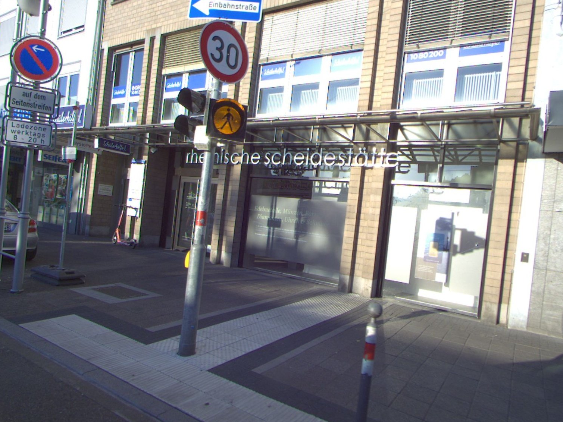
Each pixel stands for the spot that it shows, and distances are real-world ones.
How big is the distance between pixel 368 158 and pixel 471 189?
81.0 inches

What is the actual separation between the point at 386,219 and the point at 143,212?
757cm

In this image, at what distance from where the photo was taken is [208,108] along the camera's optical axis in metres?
3.81

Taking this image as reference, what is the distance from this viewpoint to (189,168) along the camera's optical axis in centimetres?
1281

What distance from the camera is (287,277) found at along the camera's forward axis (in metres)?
8.80

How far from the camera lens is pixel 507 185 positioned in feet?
19.4

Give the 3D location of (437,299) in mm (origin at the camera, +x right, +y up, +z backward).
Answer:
(3433, -1868, -7822)

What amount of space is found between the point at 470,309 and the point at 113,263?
7.96m

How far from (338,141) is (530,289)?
4518 millimetres

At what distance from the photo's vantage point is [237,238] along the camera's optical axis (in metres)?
9.44

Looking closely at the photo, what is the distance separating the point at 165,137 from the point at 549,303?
8751 mm

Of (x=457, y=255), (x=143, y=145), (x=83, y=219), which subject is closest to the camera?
(x=457, y=255)

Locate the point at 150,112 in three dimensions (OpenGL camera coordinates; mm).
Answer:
(-3933, 2851, -11569)

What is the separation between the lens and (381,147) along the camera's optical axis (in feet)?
23.8

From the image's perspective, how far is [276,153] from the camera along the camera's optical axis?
10.5m

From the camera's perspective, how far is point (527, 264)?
564cm

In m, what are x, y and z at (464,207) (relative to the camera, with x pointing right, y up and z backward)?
(3.94, 0.07, -7.67)

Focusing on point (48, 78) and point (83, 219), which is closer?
point (48, 78)

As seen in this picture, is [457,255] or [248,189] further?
[248,189]

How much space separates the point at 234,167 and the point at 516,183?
6241 millimetres

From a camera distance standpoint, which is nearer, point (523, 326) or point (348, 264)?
point (523, 326)

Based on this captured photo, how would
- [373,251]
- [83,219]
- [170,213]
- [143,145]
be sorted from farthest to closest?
[83,219]
[170,213]
[143,145]
[373,251]

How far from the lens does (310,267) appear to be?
384 inches
